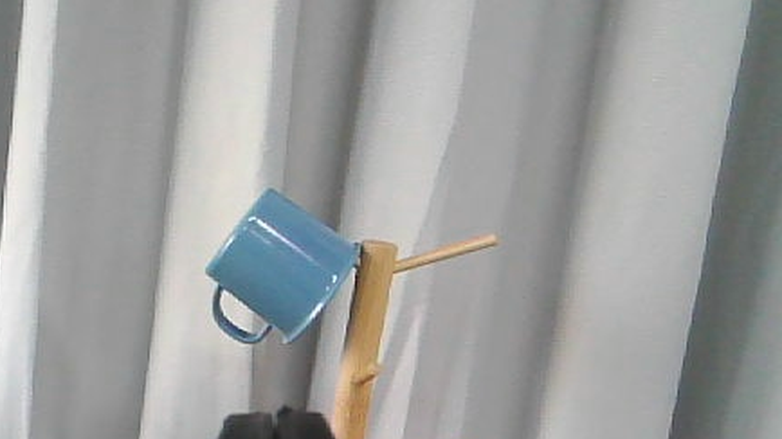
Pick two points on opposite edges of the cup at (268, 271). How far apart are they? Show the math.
Actual size ≈ 6.8 cm
Edges: (225, 241), (320, 309)
Apparent size = sqrt((320 - 225)^2 + (309 - 241)^2) = 117 px
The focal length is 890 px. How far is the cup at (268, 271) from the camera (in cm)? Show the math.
Distance from the camera = focal length * actual size / apparent size = 890 * 6.8 / 117 = 51.7 cm
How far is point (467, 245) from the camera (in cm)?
52.2
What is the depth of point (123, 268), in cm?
71.9
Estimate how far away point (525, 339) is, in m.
0.685
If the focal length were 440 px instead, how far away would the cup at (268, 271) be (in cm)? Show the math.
Distance from the camera = focal length * actual size / apparent size = 440 * 6.8 / 117 = 25.6 cm
